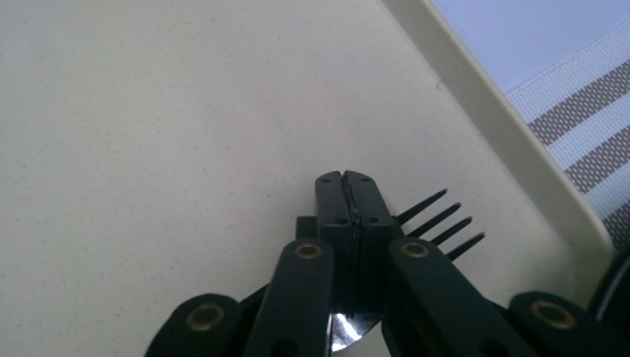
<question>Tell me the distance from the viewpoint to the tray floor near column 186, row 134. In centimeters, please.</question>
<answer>About 11.8 cm</answer>
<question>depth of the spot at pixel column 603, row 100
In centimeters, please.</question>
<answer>About 13.7 cm</answer>
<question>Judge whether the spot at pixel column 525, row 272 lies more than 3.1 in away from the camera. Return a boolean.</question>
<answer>True</answer>
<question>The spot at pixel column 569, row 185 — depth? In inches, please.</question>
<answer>About 4.4 in</answer>
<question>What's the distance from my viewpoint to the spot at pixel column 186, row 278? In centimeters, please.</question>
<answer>About 10.6 cm</answer>
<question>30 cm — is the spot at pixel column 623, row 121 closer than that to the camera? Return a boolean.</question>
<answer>True</answer>
